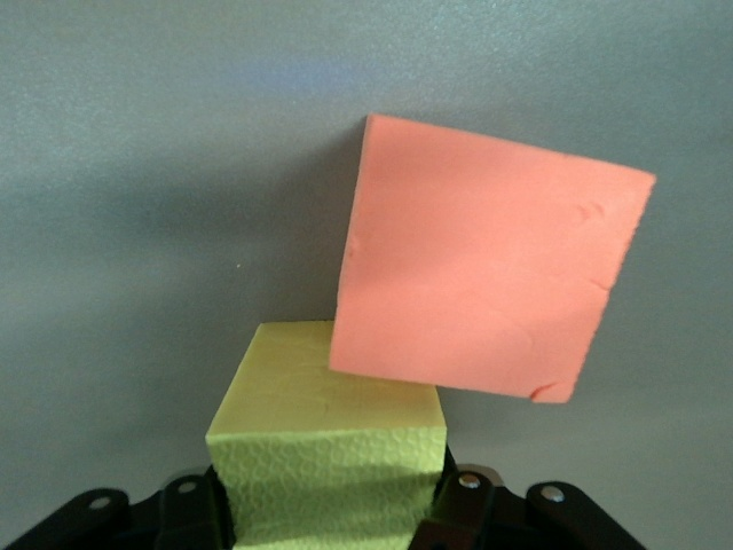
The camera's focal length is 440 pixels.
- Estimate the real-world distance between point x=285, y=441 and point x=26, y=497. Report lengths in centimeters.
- Somewhere around 16.4 cm.
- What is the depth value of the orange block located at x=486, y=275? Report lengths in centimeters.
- I'd estimate 9.6 cm.
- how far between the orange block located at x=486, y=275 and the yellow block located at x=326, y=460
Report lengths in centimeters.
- That's roughly 6.2 cm.
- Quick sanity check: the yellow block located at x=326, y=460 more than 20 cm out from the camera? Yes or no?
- No.
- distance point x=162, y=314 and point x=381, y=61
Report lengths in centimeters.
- 11.7 cm
